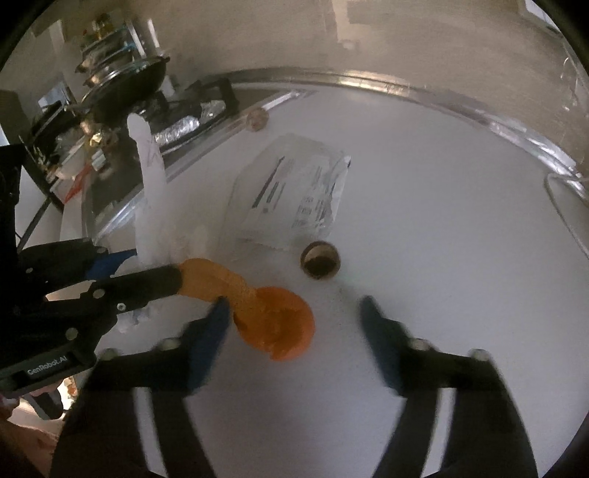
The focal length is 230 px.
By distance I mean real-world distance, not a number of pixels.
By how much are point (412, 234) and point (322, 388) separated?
4.55 inches

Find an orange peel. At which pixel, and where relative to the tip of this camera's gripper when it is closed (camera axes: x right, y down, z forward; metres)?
(276, 324), offset (-0.009, 0.000, -0.032)

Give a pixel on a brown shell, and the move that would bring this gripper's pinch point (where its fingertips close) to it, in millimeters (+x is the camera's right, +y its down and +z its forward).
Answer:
[320, 259], offset (15, -27, 3)

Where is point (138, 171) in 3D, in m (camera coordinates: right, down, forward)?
(-0.237, -0.109, 0.276)

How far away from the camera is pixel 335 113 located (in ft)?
0.891

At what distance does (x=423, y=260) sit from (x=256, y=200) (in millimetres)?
139

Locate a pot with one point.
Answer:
(122,85)

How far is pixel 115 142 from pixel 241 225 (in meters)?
0.625

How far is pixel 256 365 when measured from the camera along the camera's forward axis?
0.113 meters

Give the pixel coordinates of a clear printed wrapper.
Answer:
[290,194]

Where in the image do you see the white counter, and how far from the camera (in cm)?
[441, 239], 13.7 cm

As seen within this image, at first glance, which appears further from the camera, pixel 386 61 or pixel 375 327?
pixel 386 61

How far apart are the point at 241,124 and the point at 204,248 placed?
0.719 ft

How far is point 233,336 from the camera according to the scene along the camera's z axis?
0.409 feet

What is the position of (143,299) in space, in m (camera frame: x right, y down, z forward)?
(-0.073, 0.028, 0.091)

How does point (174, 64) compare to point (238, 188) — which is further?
point (174, 64)

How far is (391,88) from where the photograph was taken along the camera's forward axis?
288 mm

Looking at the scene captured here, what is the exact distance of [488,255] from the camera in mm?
121

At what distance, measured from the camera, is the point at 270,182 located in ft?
0.650

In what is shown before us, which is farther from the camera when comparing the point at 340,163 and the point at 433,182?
the point at 340,163

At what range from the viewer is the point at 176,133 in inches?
11.59

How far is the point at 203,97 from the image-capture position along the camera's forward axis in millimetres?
334
